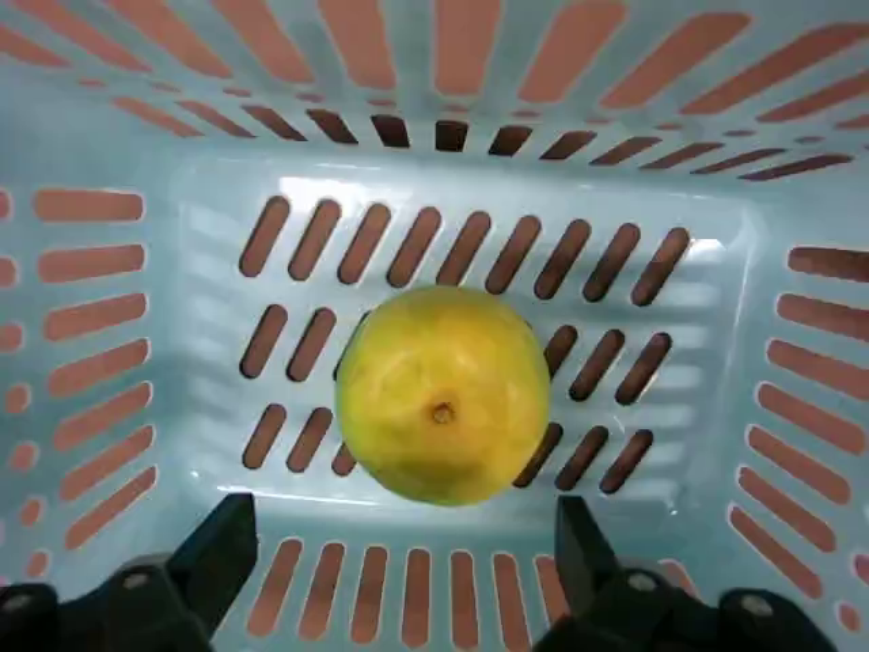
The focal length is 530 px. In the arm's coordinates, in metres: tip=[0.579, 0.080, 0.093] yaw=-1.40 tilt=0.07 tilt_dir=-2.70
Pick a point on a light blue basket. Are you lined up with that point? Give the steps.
Light blue basket: at (747, 492)
Going straight down, the gripper lands at: (412, 468)
Gap right in the image ≈ 0.143 m
Gap up in the image ≈ -0.034 m
Image right, in the arm's axes = (cos(yaw), sin(yaw)) = (cos(-1.40), sin(-1.40)) = (0.170, -0.985)
Image up, in the arm's axes = (-sin(yaw), cos(yaw)) = (0.985, 0.170)
Move = gap right × image right + gap up × image up = 0.143 × (0.170, -0.985) + (-0.034) × (0.985, 0.170) = (-0.009, -0.147) m
New position = tip + move = (0.579, 0.080) + (-0.009, -0.147) = (0.570, -0.067) m
Distance to move = √((-0.009)² + (-0.147)²) = 0.147 m
Lined up (within 0.02 m)? 0.147 ≥ 0.02, so no
